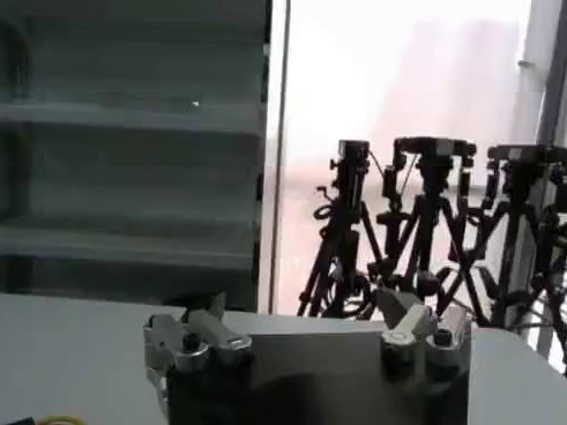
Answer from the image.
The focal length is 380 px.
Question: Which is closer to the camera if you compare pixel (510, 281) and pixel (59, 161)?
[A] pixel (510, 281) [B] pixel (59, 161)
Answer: A

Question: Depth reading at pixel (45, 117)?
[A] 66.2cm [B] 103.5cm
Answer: B

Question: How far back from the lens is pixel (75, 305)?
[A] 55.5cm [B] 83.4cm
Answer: A

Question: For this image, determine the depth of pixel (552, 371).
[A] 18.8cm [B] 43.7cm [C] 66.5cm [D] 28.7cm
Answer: B

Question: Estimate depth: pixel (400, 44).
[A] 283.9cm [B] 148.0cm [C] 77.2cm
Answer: B

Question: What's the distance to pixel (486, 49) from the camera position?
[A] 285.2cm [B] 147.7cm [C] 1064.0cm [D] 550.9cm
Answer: B

